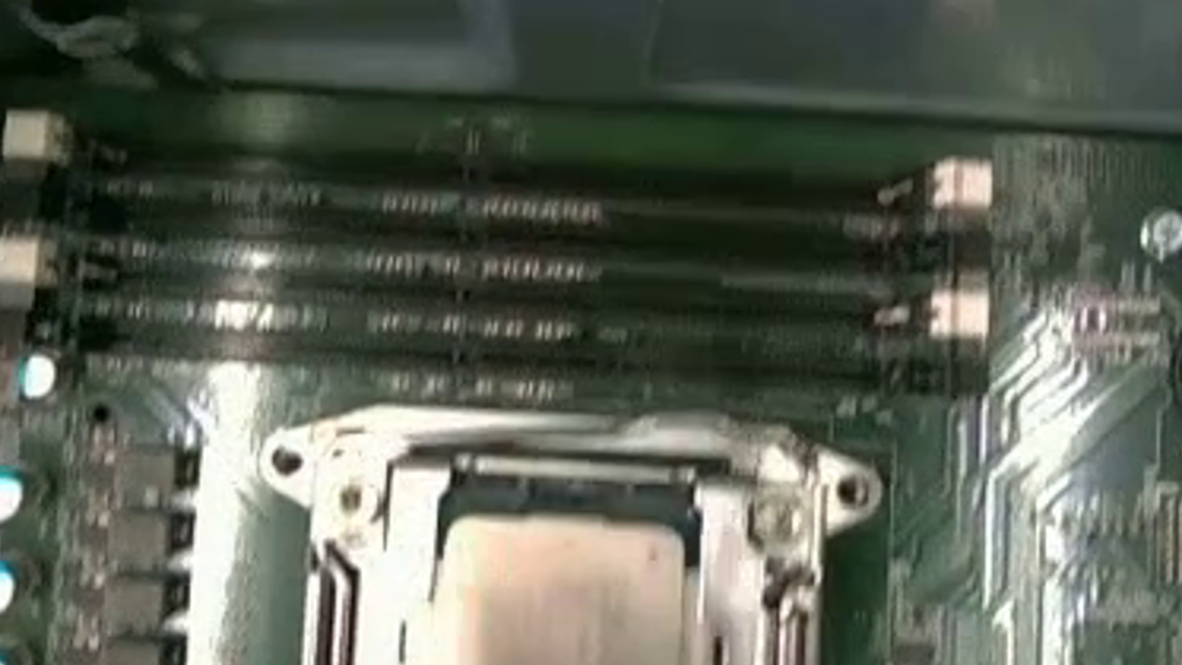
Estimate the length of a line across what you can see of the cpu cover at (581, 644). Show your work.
True size: about 8.1 cm
Edge pixels: (304, 635), (814, 652)
Size in the image = sqrt((814 - 304)^2 + (652 - 635)^2) = 510 px
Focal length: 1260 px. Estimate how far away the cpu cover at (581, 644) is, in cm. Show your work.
Distance from the camera = focal length * true size / size in the image = 1260 * 8.1 / 510 = 20.0 cm
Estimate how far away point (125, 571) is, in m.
0.203
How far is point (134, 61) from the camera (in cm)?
20.9
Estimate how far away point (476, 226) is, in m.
0.211
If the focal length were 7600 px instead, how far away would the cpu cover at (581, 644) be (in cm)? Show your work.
Distance from the camera = focal length * true size / size in the image = 7600 * 8.1 / 510 = 120.7 cm
